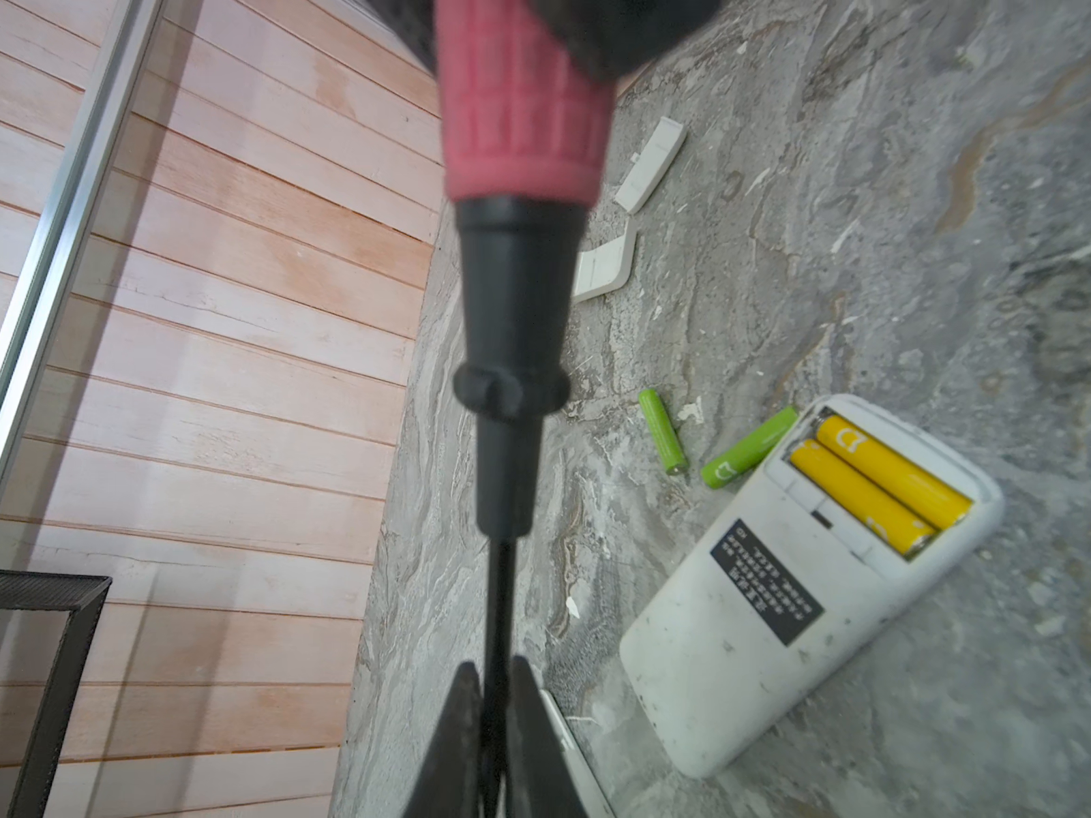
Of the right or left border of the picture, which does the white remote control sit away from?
left

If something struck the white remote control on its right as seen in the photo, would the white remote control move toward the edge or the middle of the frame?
the middle

